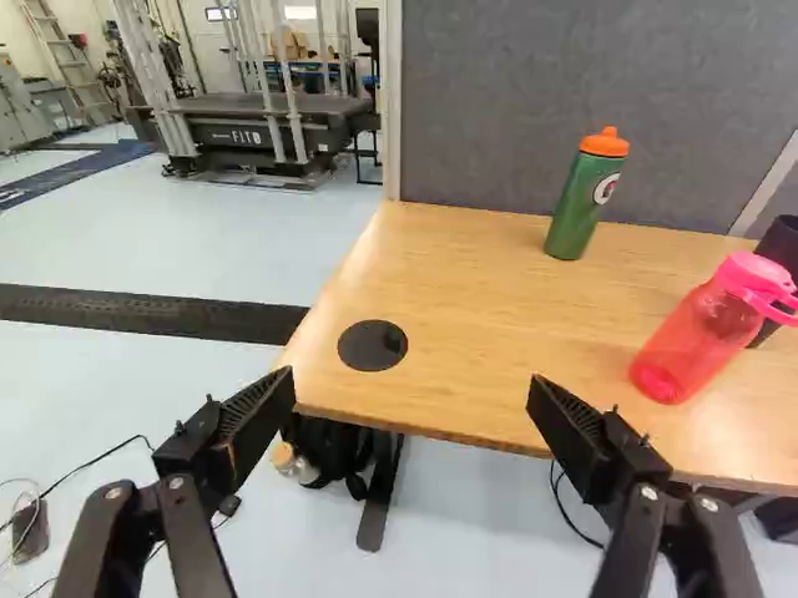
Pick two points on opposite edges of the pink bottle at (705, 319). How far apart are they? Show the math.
True size ≈ 7.2 cm
Edges: (688, 294), (731, 357)
Size in pixels = √((731 − 688)² + (357 − 294)²) = 76 px
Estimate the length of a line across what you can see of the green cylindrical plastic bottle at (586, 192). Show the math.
True size ≈ 7.3 cm
Edges: (564, 184), (606, 200)
Size in pixels = √((606 − 564)² + (200 − 184)²) = 45 px
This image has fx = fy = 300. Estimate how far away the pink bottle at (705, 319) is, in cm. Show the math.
Distance from the camera = focal length × true size ÷ size in pixels = 300 × 7.2 ÷ 76 = 28.4 cm
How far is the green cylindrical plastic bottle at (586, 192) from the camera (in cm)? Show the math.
Distance from the camera = focal length × true size ÷ size in pixels = 300 × 7.3 ÷ 45 = 48.7 cm
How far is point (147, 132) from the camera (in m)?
2.497
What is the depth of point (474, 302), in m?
0.475
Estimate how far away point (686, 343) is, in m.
0.297
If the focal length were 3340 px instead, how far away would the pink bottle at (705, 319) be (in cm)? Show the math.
Distance from the camera = focal length × true size ÷ size in pixels = 3340 × 7.2 ÷ 76 = 316.4 cm
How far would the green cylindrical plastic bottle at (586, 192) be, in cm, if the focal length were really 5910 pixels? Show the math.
Distance from the camera = focal length × true size ÷ size in pixels = 5910 × 7.3 ÷ 45 = 958.7 cm
